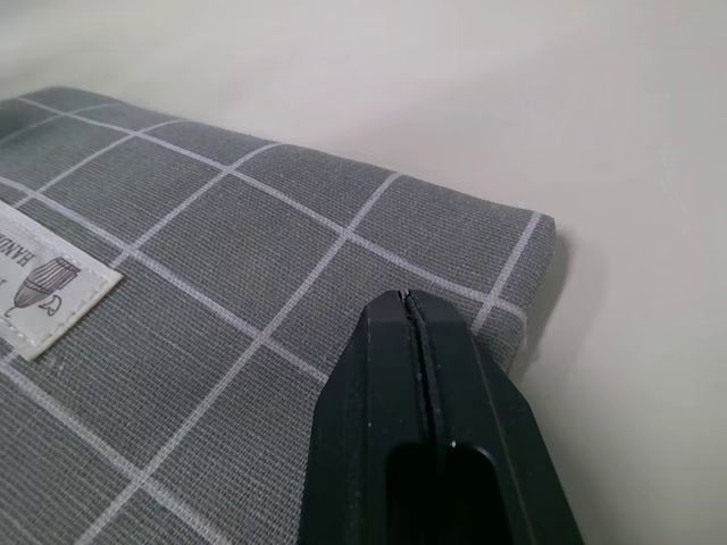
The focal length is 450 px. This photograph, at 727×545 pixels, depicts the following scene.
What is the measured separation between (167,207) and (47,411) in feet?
0.19

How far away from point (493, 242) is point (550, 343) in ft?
0.10

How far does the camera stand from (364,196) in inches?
4.85

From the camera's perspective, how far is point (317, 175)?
129mm

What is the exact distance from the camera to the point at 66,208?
0.13 m

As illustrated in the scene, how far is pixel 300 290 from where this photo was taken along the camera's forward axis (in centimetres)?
10.6

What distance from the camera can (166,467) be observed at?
0.274 feet

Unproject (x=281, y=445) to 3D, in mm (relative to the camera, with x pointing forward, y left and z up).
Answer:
(85, 15, -33)

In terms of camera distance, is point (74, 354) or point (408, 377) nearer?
point (408, 377)

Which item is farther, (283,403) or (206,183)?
(206,183)

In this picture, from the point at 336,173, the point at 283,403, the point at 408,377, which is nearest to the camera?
the point at 408,377

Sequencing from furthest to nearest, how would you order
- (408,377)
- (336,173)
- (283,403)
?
(336,173) → (283,403) → (408,377)

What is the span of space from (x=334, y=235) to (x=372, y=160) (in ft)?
0.17

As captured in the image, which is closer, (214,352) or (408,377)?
(408,377)

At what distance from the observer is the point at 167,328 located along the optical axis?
102 mm

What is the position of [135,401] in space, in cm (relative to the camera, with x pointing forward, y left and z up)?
(9.2, 4.6, -2.7)

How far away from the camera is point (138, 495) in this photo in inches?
3.19

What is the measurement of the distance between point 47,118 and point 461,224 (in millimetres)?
161

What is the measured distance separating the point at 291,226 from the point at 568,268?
74 millimetres

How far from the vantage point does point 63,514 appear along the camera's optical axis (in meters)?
0.08

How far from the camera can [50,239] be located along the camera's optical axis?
4.85 inches

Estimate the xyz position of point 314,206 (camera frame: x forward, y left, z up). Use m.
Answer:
(0.122, 0.012, 0.018)
